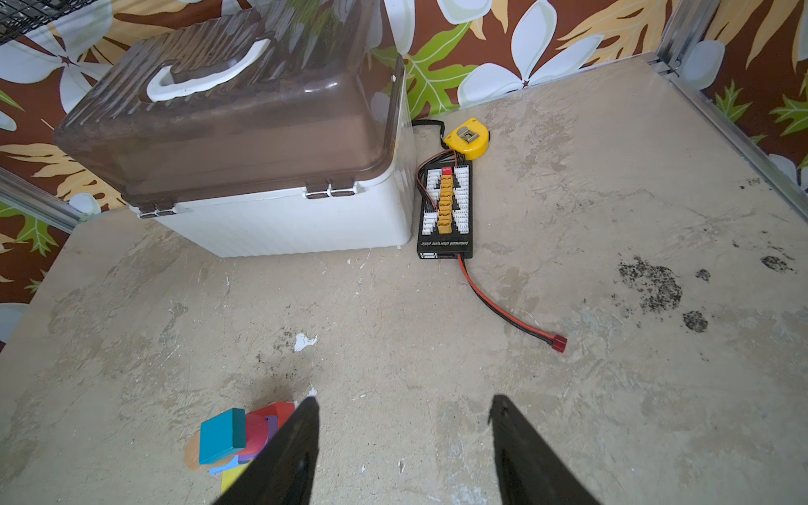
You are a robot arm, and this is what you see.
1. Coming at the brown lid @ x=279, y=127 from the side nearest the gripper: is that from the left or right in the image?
right
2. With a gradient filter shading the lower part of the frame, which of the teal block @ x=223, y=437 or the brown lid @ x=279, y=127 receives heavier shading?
the teal block
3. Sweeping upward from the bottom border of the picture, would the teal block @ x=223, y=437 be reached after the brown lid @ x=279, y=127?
no
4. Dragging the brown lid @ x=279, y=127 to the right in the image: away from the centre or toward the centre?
toward the centre
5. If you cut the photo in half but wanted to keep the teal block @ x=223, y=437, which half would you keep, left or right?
left
